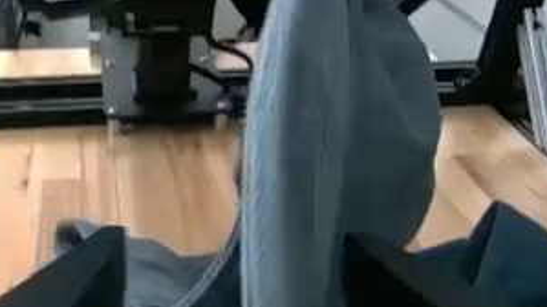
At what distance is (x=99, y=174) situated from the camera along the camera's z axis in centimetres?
52.2

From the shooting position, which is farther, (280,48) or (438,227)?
(438,227)

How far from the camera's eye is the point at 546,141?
634 mm

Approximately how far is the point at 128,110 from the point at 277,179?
0.500 metres

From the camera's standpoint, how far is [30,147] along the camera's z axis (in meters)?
0.547

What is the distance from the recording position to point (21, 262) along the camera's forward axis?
0.423 metres

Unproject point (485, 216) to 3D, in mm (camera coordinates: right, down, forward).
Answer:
(145, 44, 435)

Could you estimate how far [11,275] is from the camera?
411mm

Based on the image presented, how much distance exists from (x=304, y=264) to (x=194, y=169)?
1.475 ft

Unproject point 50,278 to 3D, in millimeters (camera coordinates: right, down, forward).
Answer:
(-31, 17, 78)

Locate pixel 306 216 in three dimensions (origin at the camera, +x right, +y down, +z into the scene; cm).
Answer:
(0.5, 1.1, 10.6)

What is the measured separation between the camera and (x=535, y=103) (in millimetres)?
650

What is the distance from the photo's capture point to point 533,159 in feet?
2.032

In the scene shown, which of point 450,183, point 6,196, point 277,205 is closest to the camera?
point 277,205

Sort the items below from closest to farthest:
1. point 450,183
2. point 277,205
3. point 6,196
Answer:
1. point 277,205
2. point 6,196
3. point 450,183

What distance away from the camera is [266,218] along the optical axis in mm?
100

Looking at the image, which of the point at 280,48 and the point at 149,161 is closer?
the point at 280,48

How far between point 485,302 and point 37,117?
0.564m

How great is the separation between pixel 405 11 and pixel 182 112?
250 mm

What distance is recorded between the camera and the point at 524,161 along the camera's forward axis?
614 mm

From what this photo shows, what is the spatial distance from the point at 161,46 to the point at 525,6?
0.376 metres

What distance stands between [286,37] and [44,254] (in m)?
0.381
